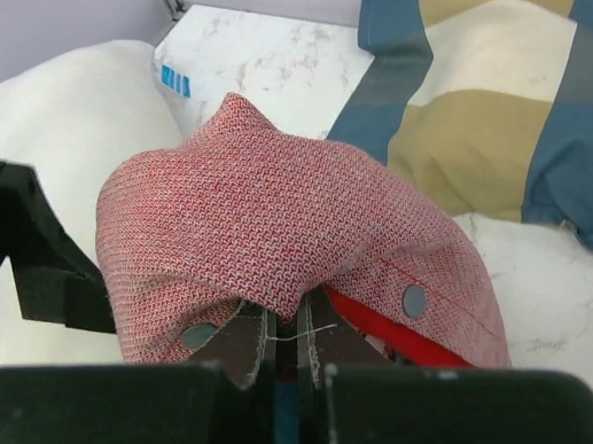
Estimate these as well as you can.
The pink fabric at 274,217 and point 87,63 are 62.2 centimeters apart.
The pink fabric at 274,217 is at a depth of 11.6 centimeters.
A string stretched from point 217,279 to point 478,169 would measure 46.2 centimeters.
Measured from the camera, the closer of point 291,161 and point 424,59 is point 291,161.
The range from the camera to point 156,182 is 13.0 centimeters.
